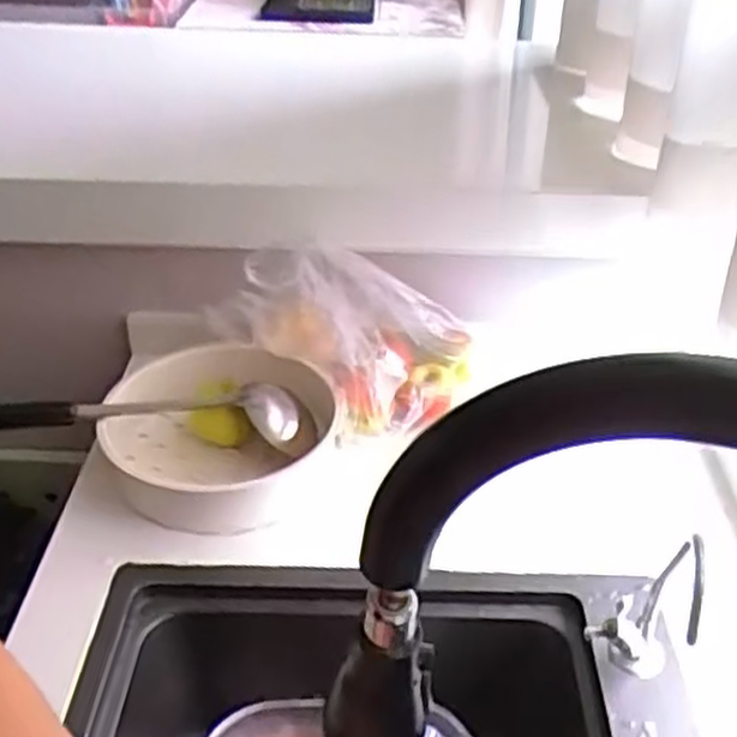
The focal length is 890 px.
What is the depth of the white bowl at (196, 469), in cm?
86.4
